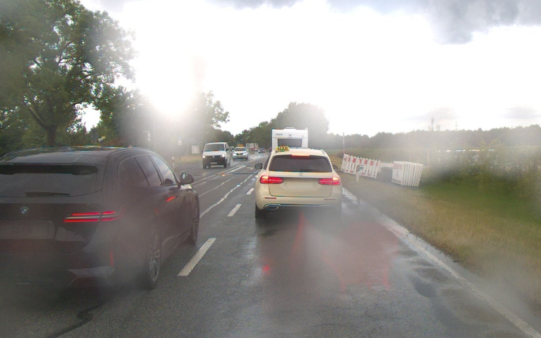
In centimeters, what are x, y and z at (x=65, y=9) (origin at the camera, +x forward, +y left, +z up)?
(4141, 1414, 1052)

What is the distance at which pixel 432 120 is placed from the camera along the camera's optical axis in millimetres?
40478

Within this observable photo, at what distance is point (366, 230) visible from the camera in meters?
11.4

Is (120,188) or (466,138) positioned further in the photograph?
(466,138)

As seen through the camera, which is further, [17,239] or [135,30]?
[135,30]

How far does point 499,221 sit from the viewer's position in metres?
13.5

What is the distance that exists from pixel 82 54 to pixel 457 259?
35.9 m

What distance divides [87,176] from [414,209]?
30.9ft

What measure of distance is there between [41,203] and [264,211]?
7236 mm

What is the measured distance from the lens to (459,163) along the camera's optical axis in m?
25.5

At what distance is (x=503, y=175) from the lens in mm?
19710

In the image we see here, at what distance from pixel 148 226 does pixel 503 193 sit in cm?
1694

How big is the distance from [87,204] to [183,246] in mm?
3747

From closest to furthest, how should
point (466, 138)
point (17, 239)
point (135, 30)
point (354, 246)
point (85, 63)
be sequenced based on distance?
point (17, 239) → point (354, 246) → point (466, 138) → point (85, 63) → point (135, 30)

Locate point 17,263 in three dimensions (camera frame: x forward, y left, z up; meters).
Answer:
(4.87, 2.02, -0.71)

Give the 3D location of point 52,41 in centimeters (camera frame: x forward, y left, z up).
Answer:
(3839, 1392, 777)

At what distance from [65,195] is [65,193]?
0.02 m

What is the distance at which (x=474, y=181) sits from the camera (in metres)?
23.3

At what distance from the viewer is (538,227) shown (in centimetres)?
1239

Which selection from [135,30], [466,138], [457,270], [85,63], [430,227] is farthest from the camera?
[135,30]

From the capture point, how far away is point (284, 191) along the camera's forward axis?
1171 cm

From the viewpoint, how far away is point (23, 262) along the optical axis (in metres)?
4.85

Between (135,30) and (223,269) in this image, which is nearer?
(223,269)
